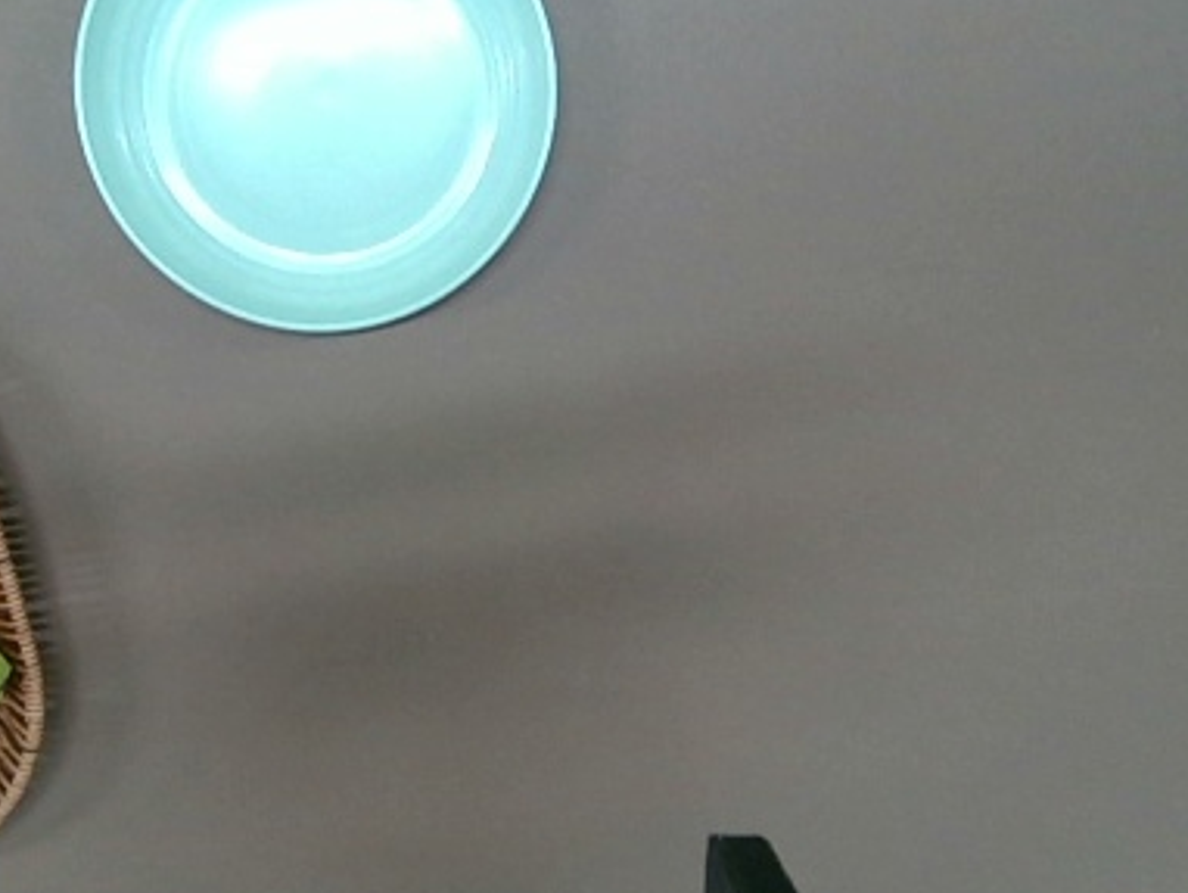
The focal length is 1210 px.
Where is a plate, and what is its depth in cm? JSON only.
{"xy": [318, 66], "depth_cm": 51.0}
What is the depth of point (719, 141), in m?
0.522
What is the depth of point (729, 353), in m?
0.539
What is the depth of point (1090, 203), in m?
0.527
